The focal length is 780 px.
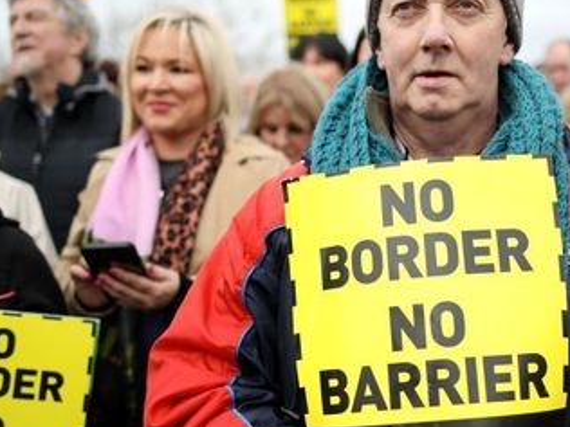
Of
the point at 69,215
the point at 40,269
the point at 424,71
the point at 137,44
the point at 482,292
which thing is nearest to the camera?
the point at 482,292

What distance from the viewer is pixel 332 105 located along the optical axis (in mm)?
1969

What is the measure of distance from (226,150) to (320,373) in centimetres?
168

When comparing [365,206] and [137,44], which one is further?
[137,44]

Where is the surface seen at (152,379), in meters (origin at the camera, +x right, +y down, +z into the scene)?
(-0.29, 0.37, 1.80)

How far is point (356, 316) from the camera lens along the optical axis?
1570mm

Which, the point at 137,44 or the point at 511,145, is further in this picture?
the point at 137,44

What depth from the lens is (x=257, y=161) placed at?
3068mm

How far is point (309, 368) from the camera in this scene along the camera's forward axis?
1.59 m

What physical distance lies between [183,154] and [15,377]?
119 cm

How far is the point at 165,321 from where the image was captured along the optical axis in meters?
2.78

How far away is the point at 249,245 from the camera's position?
1.80 metres

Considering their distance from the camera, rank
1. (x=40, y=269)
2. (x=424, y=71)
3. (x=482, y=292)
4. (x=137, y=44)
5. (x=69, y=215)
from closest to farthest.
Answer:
1. (x=482, y=292)
2. (x=424, y=71)
3. (x=40, y=269)
4. (x=137, y=44)
5. (x=69, y=215)

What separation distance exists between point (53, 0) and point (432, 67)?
3.34 meters

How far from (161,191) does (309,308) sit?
1.62m

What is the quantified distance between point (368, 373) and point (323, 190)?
396 millimetres

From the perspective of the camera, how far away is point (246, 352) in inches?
68.0

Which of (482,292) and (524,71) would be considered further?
(524,71)

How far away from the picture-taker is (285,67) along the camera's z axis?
174 inches

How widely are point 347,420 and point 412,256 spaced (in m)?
0.35

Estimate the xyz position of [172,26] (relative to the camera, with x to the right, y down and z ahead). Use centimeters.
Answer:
(-44, -75, 325)

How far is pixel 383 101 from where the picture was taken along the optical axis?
2.02m

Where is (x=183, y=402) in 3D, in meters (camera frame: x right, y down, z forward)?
(-0.21, 0.40, 1.70)
